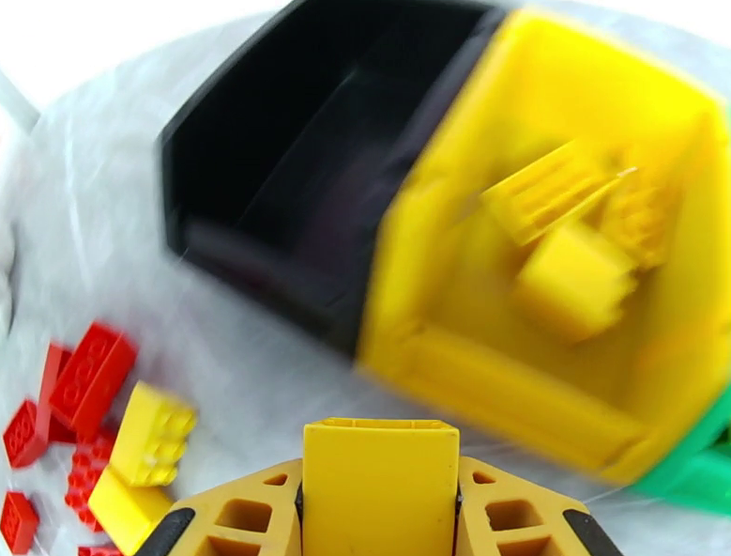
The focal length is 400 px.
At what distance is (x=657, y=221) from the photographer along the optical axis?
15.5cm

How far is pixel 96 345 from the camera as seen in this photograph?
0.185m

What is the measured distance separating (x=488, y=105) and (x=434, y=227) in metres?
0.053

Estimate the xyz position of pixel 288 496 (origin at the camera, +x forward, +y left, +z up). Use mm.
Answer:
(69, 16, -44)

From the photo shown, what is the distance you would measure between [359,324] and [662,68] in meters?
0.184

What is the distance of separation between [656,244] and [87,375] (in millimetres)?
308

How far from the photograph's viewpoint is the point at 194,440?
0.179m

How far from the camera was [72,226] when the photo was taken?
0.261 meters

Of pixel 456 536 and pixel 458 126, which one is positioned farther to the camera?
pixel 458 126

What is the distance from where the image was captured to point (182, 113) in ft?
0.512

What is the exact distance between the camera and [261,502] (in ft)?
0.218

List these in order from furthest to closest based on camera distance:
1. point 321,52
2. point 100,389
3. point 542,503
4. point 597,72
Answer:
point 321,52 > point 100,389 > point 597,72 > point 542,503

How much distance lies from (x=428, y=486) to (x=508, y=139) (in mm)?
184

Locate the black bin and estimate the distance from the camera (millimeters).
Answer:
(271,207), 218 millimeters

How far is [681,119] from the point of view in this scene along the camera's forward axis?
133 millimetres

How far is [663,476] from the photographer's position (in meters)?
0.098

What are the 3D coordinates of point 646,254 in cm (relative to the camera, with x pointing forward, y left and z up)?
(15.0, -13.1, 1.1)

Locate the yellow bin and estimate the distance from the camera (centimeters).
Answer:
[478,378], 12.7 centimeters

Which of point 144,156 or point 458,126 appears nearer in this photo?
point 458,126
